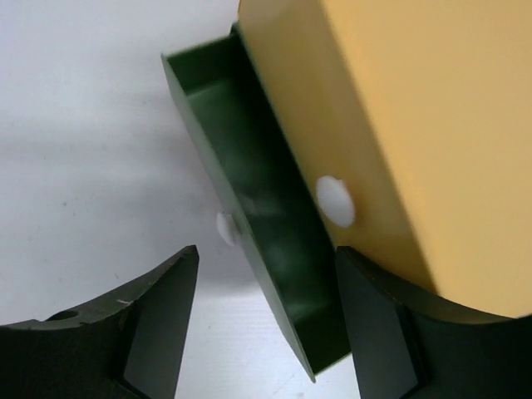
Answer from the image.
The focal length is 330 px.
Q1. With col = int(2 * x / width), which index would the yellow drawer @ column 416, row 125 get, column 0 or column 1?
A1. column 1

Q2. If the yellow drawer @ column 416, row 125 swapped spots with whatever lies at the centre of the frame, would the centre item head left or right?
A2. right

